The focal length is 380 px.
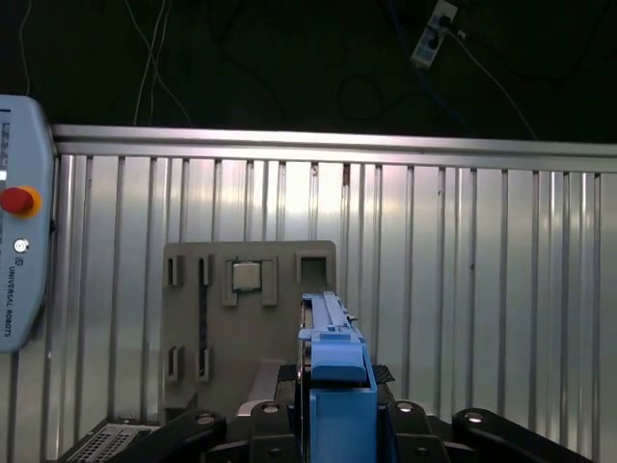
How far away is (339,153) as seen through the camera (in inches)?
18.83

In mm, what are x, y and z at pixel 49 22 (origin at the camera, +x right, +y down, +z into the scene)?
(-897, -745, 1323)

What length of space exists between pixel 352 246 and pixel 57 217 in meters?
0.37

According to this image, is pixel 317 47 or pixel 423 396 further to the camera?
pixel 317 47

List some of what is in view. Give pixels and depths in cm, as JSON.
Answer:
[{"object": "slatted metal table", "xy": [462, 289], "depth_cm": 47.7}, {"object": "teach pendant", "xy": [18, 241], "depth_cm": 43.3}, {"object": "small square CPU chip", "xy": [245, 276], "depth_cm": 45.3}]

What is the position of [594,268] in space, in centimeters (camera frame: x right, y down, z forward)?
(36.6, 4.2, 48.0)

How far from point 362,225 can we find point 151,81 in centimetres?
115.0

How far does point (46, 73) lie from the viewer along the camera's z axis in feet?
4.31

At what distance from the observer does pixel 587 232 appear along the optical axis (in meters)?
0.48

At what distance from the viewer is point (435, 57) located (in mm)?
1322

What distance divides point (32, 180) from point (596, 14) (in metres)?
1.79

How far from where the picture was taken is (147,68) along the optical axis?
131.1 centimetres

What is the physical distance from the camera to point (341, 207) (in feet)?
1.57

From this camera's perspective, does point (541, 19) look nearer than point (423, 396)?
No

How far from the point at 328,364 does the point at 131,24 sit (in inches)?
61.02

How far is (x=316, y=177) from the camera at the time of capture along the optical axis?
0.48 m

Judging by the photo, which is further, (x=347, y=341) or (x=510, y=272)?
(x=510, y=272)

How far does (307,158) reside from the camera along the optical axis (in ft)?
1.57
